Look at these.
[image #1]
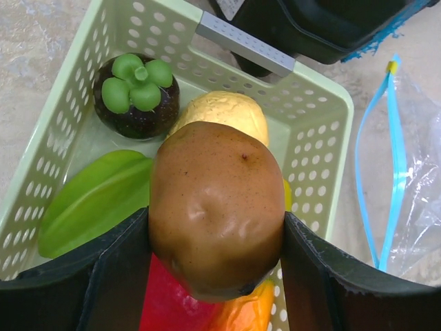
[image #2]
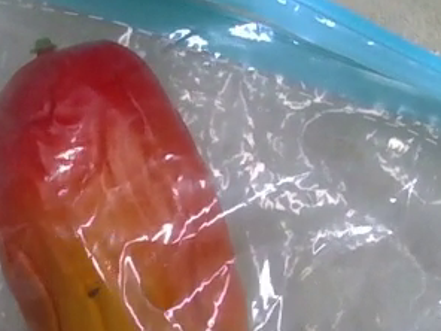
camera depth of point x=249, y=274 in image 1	12 cm
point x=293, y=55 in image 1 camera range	24 cm
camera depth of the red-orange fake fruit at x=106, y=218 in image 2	13 cm
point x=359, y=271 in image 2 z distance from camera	20 cm
